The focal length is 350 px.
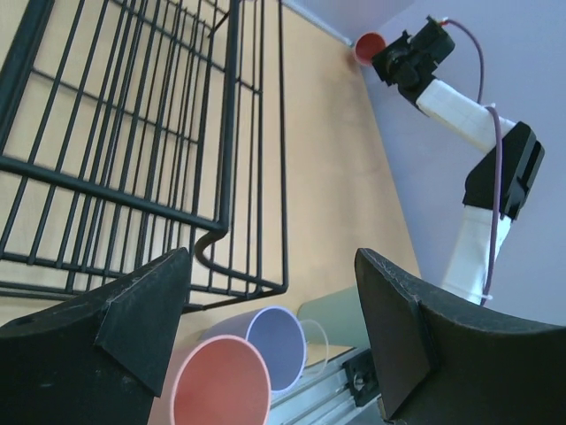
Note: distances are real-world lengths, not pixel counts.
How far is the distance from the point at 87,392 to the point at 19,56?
0.39 metres

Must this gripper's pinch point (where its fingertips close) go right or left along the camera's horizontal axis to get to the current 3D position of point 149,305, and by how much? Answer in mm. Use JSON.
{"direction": "left", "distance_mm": 36}

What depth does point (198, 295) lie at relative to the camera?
39.5cm

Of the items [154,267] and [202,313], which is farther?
[202,313]

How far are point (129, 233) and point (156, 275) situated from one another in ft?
0.89

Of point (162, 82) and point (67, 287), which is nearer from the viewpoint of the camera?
point (67, 287)

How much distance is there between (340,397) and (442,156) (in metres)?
0.59

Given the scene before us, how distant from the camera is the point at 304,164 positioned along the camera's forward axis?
0.61 m

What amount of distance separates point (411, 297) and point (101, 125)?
38.4 centimetres

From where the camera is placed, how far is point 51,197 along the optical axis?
12.32 inches

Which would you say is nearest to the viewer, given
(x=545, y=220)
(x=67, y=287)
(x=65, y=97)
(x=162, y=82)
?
(x=67, y=287)

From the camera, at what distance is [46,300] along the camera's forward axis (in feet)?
0.96

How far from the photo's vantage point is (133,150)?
1.274ft

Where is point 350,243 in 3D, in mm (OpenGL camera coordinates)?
(122, -49, -647)

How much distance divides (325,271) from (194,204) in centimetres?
26.0

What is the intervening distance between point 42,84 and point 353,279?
0.52 metres

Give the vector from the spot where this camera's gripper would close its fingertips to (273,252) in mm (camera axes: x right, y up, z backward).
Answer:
(-11, -35, -350)

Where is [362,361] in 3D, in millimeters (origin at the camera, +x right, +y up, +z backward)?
(124, -232, -556)

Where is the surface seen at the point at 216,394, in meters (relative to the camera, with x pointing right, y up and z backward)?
(-0.061, -0.157, -0.305)

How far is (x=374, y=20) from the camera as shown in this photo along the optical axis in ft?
2.96

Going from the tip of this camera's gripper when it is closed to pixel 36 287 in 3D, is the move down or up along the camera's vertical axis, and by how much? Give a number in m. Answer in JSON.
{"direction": "down", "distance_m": 0.042}

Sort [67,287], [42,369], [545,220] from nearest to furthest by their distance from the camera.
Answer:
1. [42,369]
2. [67,287]
3. [545,220]

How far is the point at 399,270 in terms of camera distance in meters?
0.11

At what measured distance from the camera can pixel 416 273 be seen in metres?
0.82

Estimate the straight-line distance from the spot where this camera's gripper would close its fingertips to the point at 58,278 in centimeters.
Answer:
24.9

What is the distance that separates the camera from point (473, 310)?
3.20 inches

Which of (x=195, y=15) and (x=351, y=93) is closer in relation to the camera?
(x=195, y=15)
